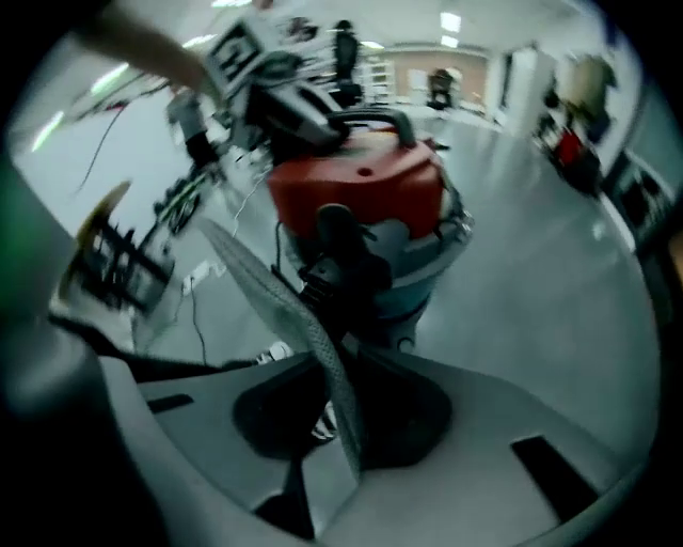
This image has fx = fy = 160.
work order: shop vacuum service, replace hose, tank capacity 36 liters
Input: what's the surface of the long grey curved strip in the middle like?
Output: fine woven-looking texture
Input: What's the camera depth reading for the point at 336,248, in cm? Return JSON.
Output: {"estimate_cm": 12.0}
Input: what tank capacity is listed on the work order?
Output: the tank capacity is listed as 36 liters.
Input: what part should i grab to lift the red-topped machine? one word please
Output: handle
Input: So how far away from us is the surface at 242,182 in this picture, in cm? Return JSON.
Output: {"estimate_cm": 152.6}
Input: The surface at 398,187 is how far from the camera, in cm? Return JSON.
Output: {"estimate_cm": 12.0}
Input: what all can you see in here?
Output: there's a vacuum-like canister, a person, some cables, a power strip, ceiling lights and a few racks or stands around a big room.
